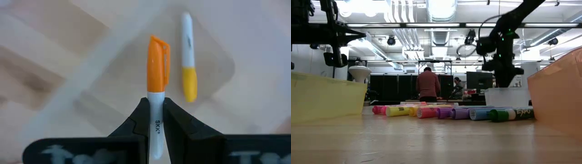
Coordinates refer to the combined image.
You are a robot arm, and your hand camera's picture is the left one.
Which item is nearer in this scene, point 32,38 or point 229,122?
point 32,38

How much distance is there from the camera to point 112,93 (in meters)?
0.167

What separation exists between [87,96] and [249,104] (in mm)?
186

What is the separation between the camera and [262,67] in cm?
16.0

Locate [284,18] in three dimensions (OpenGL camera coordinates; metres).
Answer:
(0.141, 0.063, -0.147)

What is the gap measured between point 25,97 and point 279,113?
0.296m

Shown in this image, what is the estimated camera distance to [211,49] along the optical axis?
15.5 centimetres

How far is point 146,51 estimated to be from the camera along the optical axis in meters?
0.155

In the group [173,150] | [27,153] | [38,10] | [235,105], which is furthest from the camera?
[235,105]

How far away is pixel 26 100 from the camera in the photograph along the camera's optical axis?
0.552ft

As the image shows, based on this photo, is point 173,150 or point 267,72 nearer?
point 173,150

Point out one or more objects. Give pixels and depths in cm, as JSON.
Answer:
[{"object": "orange-capped marker", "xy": [156, 86], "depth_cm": 9.3}, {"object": "yellow-capped marker", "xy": [189, 59], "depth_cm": 15.0}]

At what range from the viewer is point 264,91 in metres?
0.166

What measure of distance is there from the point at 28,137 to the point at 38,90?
0.209 ft

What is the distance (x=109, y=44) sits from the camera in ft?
0.503

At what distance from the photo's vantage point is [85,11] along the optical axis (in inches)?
5.73

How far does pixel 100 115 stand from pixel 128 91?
4.5cm

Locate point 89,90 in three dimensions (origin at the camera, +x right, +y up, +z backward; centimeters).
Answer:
(-6.1, -1.1, -16.6)
